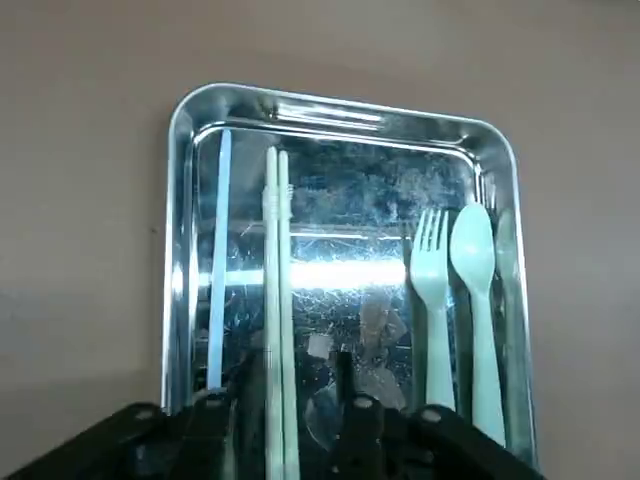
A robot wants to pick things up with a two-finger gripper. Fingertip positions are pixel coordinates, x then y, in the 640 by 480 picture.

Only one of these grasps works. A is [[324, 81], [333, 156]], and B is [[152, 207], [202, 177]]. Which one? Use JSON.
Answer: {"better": "A", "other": "off_balance"}

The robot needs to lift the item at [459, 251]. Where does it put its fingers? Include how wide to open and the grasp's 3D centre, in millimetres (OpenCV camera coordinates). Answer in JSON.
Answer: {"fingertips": [[356, 96], [359, 149]], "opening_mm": 33, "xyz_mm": [22, -73, 231]}

